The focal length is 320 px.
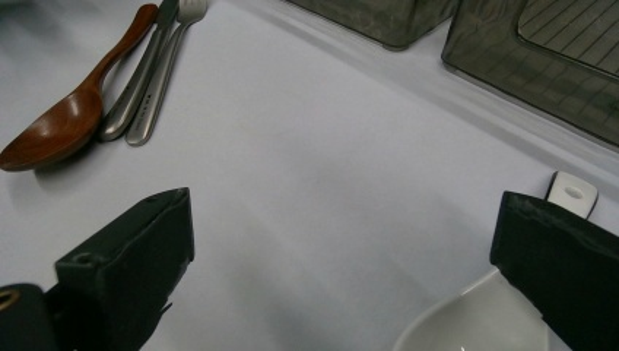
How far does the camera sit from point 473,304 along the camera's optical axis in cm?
10.8

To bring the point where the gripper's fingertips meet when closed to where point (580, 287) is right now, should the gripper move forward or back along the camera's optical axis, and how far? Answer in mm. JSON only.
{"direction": "back", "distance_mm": 49}

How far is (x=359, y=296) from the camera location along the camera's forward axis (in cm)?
11.8

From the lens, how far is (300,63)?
0.684 feet

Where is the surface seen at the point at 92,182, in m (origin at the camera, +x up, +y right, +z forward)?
(-0.003, -0.110, 0.161)

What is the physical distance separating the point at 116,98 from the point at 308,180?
0.139 meters

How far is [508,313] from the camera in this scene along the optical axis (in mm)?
97

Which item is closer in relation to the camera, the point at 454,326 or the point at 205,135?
the point at 454,326

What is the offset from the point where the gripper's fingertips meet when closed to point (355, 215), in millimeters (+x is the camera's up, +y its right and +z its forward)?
(-11, 11, 26)

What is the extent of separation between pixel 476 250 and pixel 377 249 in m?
0.039

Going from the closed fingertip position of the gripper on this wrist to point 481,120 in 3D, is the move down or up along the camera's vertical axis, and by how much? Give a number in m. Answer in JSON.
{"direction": "up", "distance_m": 0.036}

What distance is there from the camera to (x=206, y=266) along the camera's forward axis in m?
0.129

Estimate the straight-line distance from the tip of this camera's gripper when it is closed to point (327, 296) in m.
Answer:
0.039

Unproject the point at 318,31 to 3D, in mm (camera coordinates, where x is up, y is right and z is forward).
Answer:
(104, 7, 230)

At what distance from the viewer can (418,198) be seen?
0.142 m

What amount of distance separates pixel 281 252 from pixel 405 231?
52 millimetres

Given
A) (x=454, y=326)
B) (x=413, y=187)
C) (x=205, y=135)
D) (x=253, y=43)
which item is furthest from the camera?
(x=253, y=43)

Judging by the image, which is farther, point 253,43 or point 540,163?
point 253,43

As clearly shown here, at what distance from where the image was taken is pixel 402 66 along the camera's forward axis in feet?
0.655

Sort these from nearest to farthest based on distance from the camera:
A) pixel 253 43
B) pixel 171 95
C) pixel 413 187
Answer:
1. pixel 413 187
2. pixel 171 95
3. pixel 253 43

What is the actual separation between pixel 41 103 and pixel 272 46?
155 millimetres

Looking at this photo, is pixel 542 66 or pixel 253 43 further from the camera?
pixel 253 43

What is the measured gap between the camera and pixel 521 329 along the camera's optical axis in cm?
9.2

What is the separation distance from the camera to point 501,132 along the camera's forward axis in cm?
16.2

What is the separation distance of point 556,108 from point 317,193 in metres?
0.130

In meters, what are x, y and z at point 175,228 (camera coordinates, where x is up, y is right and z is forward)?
(-0.013, -0.032, 0.075)

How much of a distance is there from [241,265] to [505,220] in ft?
0.311
